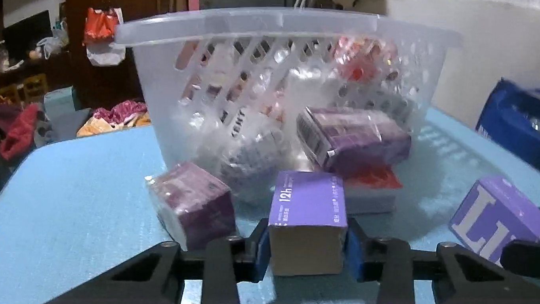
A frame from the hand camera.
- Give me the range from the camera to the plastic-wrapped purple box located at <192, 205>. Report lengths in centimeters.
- Approx. 14.8 centimeters
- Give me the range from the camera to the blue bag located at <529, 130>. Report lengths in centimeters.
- Approx. 49.1 centimeters
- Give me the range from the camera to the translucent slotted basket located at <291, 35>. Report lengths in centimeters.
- Approx. 17.6 centimeters
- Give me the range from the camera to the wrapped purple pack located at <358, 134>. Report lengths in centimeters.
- Approx. 17.9 centimeters
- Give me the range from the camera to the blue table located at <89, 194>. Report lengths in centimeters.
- Approx. 20.0 centimeters
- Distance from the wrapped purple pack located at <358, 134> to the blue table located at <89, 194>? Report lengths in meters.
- Approx. 0.221 meters
